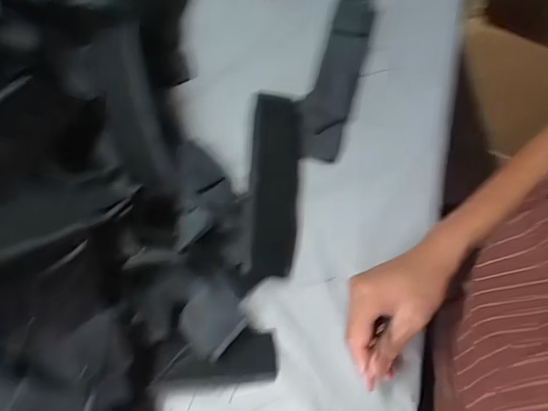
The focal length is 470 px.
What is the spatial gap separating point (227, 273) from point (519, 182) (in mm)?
268

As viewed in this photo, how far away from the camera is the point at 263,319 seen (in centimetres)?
43.2

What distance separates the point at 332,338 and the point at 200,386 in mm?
126

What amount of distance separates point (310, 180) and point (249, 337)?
160mm

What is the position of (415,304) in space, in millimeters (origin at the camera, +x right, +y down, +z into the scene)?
(113, 79, 368)

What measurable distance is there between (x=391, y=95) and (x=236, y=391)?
336 millimetres

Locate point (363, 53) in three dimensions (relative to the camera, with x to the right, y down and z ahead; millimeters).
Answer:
(95, -163, 497)

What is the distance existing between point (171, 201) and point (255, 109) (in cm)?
12.9

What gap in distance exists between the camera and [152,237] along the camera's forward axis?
399mm

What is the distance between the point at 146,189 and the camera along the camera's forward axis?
0.409 metres

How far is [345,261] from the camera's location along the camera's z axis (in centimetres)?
44.5

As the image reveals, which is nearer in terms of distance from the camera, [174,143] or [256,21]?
[174,143]

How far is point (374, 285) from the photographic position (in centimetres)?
38.4

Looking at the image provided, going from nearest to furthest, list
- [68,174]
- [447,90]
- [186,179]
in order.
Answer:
[68,174], [186,179], [447,90]

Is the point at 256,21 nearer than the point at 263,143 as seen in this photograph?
No

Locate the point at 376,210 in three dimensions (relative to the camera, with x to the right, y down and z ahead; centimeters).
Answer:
(10.0, 0.5, 45.3)

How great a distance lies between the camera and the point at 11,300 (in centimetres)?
33.1

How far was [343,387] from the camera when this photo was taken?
0.415 m

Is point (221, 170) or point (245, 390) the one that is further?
point (221, 170)

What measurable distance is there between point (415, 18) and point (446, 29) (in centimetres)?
3.9

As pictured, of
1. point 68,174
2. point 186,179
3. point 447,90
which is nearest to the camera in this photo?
point 68,174

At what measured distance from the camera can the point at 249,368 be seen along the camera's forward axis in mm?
417

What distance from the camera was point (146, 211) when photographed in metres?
0.401
